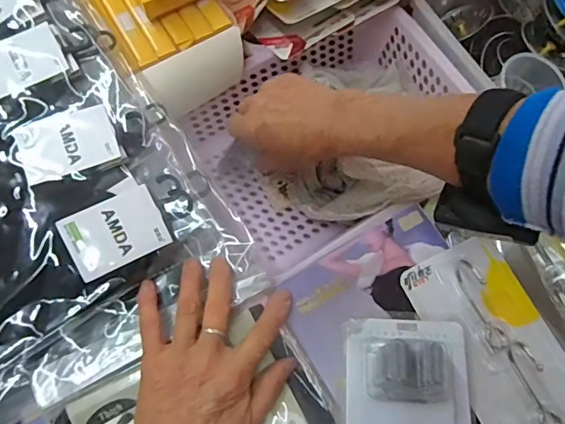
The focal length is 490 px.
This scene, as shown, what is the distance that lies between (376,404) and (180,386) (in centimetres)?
14.1

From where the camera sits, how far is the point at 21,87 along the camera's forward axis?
40.1 cm

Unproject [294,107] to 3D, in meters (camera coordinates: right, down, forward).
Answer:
(0.011, -0.083, 0.397)

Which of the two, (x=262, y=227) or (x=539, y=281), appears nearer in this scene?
(x=539, y=281)

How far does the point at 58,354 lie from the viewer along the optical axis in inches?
14.47

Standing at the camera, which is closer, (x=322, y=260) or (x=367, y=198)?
(x=322, y=260)

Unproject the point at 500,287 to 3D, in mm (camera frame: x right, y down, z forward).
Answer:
(180, 62, 398)

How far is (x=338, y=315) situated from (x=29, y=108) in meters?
0.297

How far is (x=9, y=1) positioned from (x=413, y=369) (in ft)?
1.461

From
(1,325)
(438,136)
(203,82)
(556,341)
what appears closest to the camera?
(438,136)

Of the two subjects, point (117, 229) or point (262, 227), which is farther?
point (262, 227)

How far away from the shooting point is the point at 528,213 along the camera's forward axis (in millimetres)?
279

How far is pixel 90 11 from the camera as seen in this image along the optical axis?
1.548ft

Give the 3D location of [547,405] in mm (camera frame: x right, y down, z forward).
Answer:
(200, 146, 364)

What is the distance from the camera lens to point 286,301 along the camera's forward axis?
0.390 meters

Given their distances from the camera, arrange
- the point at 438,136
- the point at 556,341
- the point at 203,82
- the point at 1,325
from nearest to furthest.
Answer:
the point at 438,136 → the point at 1,325 → the point at 556,341 → the point at 203,82

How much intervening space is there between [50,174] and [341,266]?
239 mm

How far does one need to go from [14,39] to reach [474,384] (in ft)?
1.528

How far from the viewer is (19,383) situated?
14.29 inches

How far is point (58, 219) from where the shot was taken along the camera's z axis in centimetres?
36.9

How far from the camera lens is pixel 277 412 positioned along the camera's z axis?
36.3cm

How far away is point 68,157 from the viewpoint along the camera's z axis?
1.262 feet

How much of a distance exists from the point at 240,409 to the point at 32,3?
0.381m
